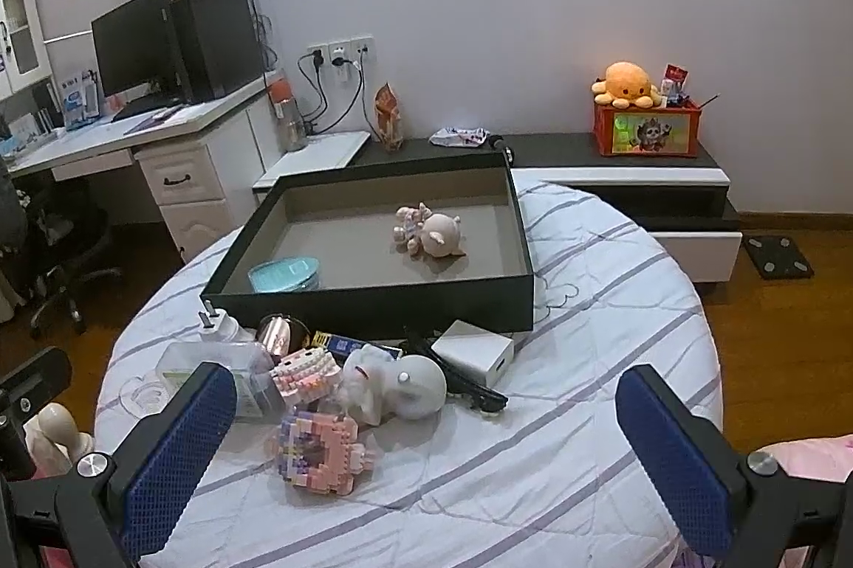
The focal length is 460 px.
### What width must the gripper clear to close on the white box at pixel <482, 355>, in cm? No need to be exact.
5 centimeters

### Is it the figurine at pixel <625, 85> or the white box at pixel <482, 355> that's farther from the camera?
The figurine is the more distant one.

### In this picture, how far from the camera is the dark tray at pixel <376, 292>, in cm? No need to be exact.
I'd estimate 34 centimeters.

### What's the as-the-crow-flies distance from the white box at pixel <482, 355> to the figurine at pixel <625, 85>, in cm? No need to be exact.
Looks like 116 centimeters.

